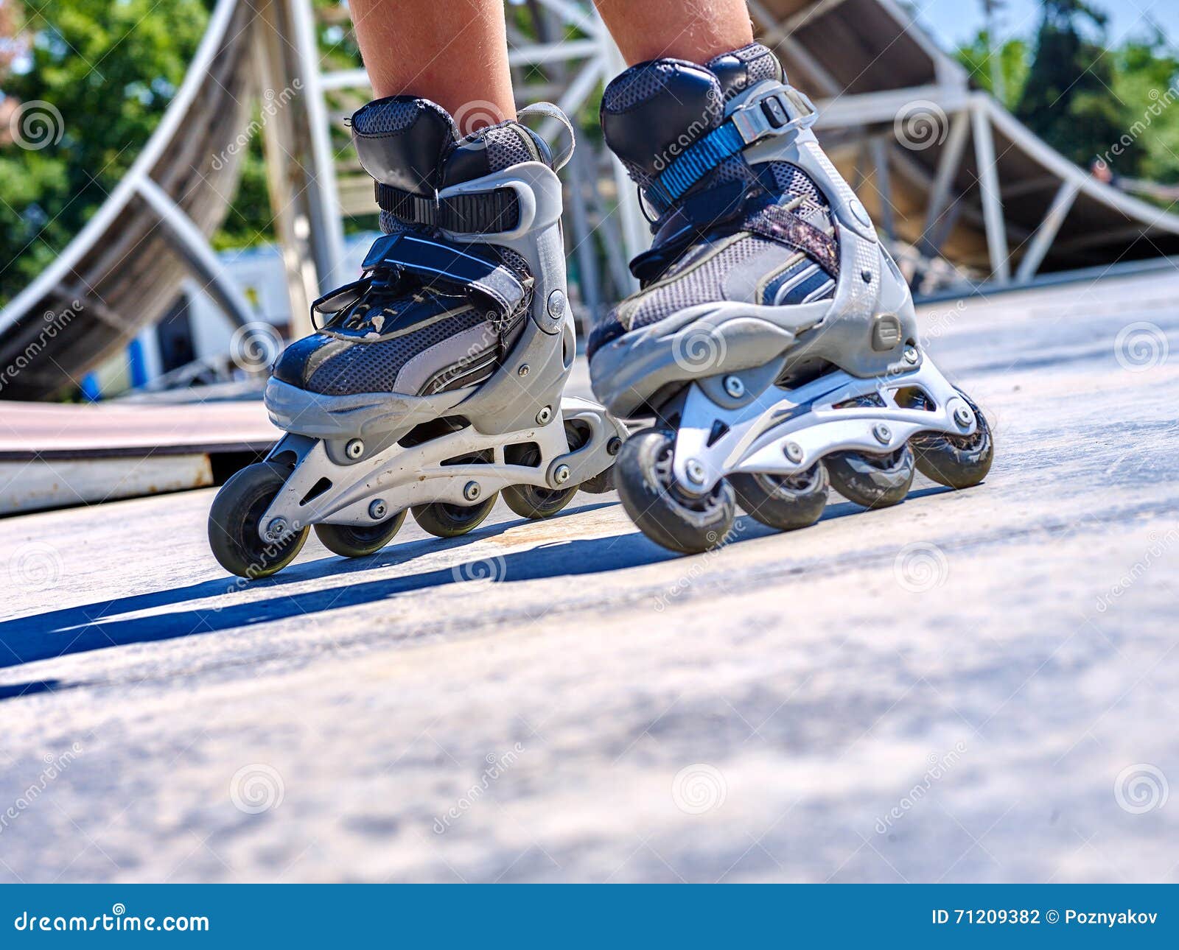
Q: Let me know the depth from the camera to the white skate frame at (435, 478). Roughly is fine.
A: roughly 1.4 meters
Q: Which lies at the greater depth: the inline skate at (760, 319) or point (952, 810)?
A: the inline skate at (760, 319)
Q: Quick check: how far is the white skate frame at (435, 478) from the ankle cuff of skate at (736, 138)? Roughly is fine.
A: roughly 0.3 meters
